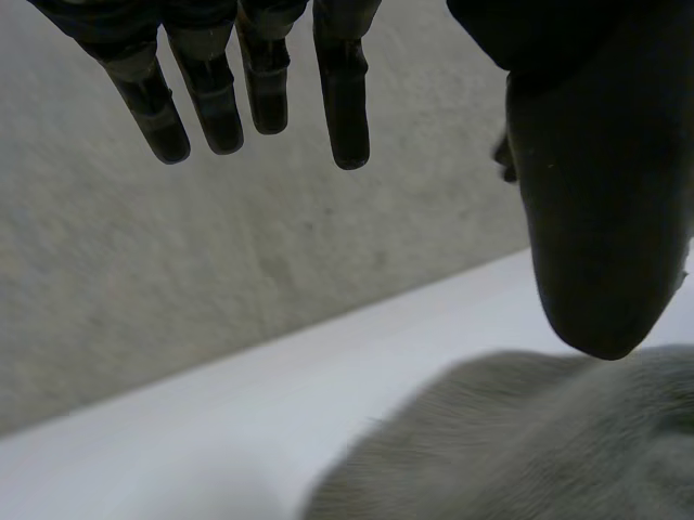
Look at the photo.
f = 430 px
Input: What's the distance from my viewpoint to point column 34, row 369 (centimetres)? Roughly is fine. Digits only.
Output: 49
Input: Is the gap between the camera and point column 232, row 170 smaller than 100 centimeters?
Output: Yes.
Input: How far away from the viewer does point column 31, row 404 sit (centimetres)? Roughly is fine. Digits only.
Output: 49
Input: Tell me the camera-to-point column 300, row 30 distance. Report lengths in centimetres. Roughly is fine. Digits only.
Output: 64
